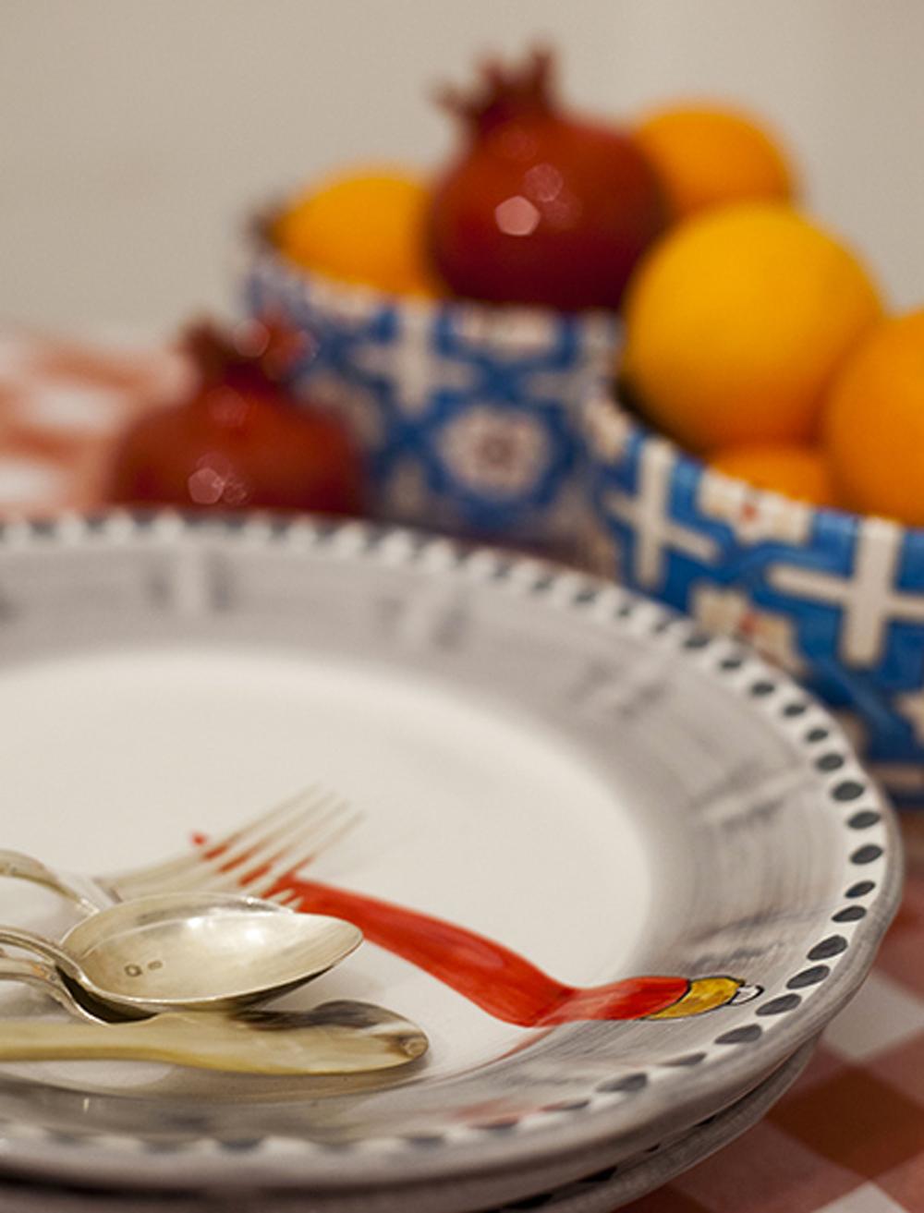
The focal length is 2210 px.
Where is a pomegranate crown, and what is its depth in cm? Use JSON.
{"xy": [244, 351], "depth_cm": 74.9}
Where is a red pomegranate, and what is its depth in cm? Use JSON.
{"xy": [540, 199], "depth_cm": 74.6}
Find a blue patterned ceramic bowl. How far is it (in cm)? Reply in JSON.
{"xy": [450, 399], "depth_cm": 76.1}
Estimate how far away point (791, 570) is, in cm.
62.3
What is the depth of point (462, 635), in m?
0.662
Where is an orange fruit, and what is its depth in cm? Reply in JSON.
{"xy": [742, 324], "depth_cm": 67.2}
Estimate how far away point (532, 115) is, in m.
0.764
